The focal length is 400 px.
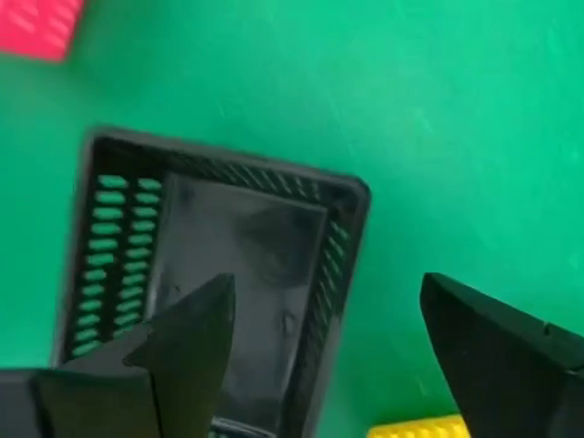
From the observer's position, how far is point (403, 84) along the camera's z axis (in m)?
0.175

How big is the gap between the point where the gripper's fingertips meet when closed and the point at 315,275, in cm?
7.6

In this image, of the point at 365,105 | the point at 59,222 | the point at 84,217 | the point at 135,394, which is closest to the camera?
the point at 135,394

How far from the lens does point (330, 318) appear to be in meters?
0.141

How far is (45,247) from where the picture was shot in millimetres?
213

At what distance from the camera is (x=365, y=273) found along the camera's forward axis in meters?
0.184

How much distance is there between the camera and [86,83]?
0.663 feet

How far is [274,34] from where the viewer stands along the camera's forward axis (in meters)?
0.184

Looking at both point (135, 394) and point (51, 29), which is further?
point (51, 29)

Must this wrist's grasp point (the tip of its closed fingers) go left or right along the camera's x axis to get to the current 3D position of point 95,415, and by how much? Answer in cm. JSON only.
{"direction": "left", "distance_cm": 3.1}

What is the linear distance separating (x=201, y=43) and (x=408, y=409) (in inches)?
7.91

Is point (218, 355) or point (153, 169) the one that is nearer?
point (218, 355)

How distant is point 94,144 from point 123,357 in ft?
0.361

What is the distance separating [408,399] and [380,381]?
0.015 metres

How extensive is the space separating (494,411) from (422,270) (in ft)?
0.352

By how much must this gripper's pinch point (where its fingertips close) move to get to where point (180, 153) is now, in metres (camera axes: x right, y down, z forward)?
(-0.051, -0.043, 0.038)

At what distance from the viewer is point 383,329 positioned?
18.4 centimetres

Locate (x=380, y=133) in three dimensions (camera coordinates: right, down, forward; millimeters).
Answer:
(40, -39, 178)

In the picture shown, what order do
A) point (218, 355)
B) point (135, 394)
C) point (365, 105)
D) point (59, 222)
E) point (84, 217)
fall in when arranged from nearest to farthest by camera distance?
1. point (135, 394)
2. point (218, 355)
3. point (84, 217)
4. point (365, 105)
5. point (59, 222)

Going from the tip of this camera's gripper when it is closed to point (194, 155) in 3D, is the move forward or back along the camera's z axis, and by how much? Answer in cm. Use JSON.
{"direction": "forward", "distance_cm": 3.2}

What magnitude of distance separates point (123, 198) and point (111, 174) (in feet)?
0.055

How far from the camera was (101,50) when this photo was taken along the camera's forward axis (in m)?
0.199

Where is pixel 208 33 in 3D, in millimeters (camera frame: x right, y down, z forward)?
(-40, -89, 189)

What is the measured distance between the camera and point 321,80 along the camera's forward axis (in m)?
0.181

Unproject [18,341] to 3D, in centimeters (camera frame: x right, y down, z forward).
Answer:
(-15.5, 7.0, 22.0)

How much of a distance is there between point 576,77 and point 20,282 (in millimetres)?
291

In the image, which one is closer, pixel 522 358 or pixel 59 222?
pixel 522 358
